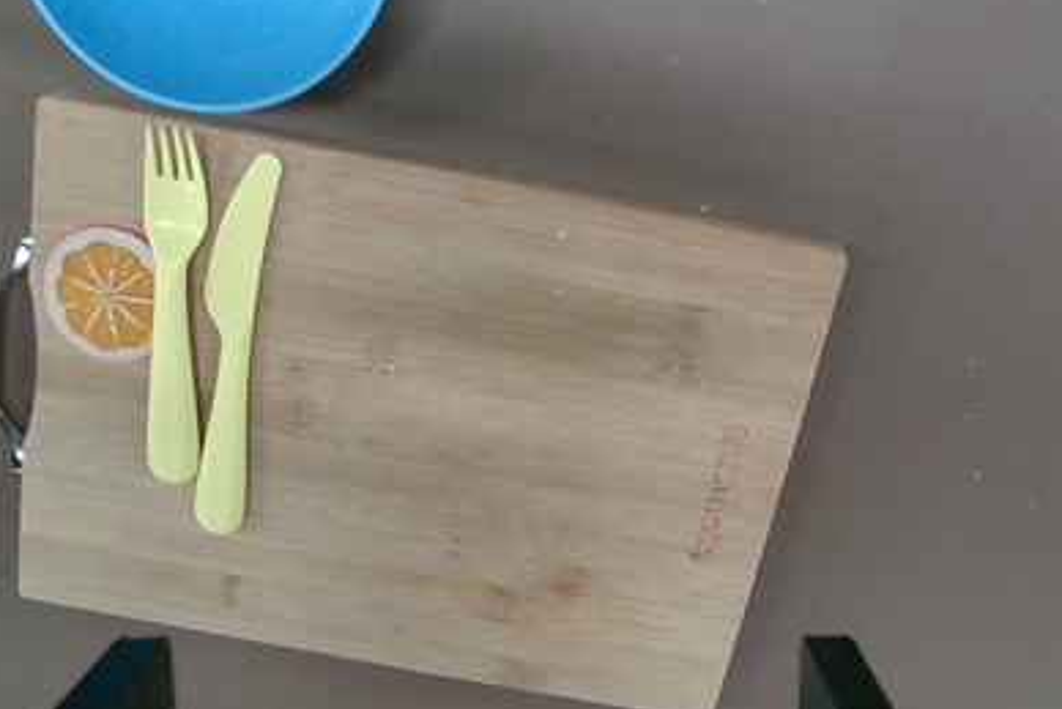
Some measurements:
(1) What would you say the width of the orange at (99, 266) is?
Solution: The orange at (99, 266) has a width of 0.045 m.
